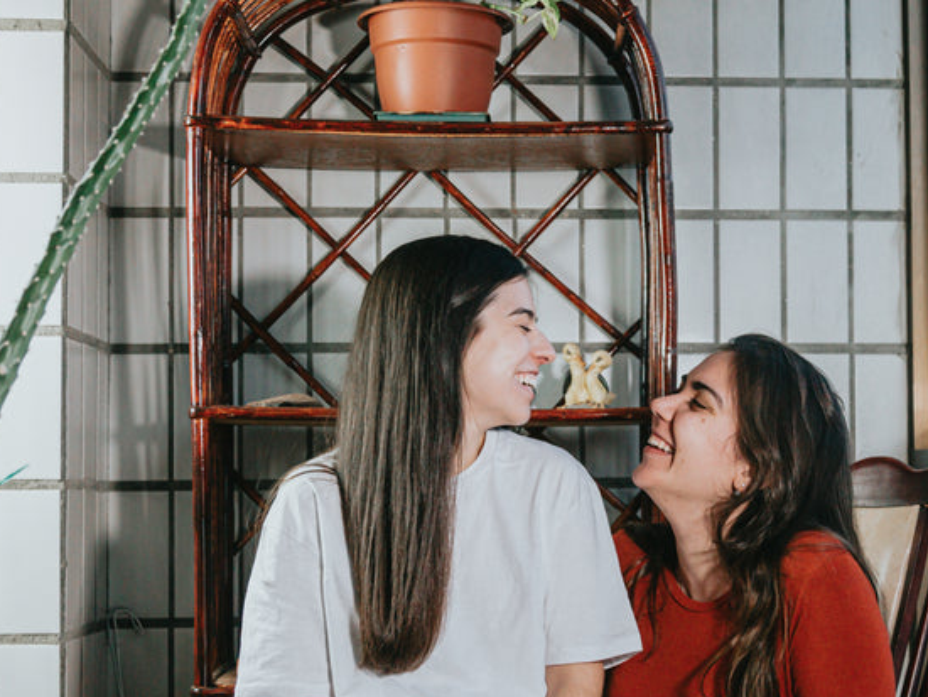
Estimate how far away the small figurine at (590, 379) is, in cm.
211.5
